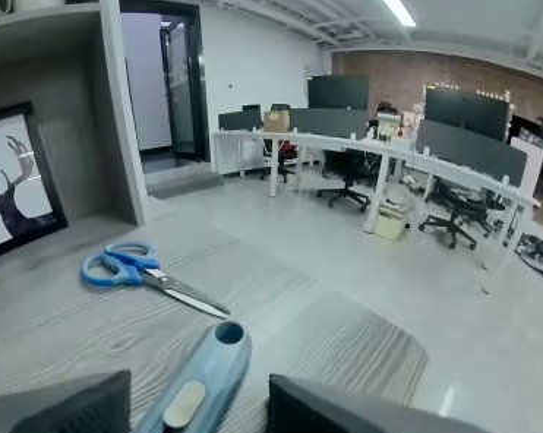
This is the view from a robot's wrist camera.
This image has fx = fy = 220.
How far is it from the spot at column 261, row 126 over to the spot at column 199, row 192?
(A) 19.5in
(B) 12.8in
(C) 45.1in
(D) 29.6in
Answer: C
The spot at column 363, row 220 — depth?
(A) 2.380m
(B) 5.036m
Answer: A
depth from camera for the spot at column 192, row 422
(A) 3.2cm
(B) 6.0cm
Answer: B
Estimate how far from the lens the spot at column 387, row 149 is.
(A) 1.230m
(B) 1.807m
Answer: B
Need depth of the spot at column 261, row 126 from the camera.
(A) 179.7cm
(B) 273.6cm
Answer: B
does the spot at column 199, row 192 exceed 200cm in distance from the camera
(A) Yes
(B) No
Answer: A
